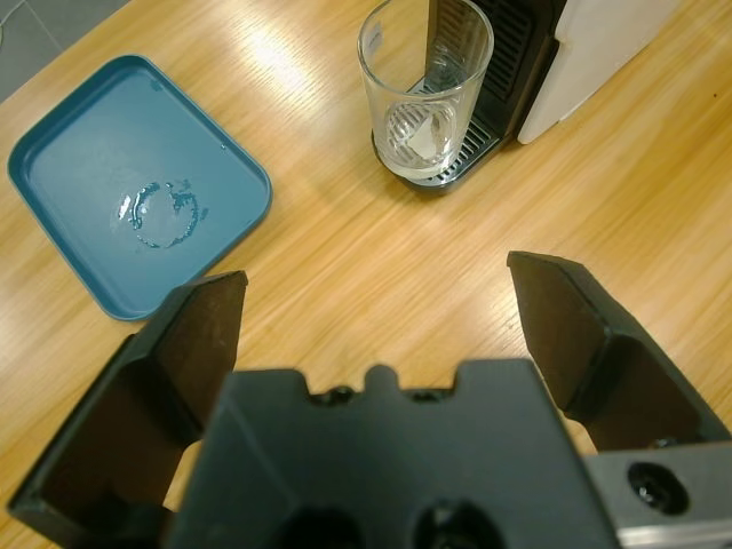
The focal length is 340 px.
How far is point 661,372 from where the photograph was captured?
0.067 meters

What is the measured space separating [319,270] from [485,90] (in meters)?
0.177

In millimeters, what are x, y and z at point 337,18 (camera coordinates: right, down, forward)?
(-34, -268, 326)

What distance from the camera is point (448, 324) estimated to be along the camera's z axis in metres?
0.256

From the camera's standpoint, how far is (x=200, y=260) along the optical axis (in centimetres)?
28.1

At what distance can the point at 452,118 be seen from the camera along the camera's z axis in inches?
8.03

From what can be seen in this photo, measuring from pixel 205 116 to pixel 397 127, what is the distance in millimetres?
196

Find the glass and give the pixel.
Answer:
(426, 94)

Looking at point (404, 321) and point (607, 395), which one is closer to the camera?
point (607, 395)

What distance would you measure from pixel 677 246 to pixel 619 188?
61 millimetres

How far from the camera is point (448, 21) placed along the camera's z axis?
0.204 meters

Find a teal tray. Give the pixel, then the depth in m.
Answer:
[69, 197], 0.303 m

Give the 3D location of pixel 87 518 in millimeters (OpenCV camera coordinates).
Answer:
(-49, 38, 56)

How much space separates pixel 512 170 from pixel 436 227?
7.9 centimetres

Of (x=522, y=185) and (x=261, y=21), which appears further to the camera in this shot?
(x=261, y=21)

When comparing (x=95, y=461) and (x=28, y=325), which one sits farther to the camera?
(x=28, y=325)

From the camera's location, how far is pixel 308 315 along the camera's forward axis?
0.874 ft

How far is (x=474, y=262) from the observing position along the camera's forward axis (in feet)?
0.869

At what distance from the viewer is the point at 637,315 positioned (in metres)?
0.247
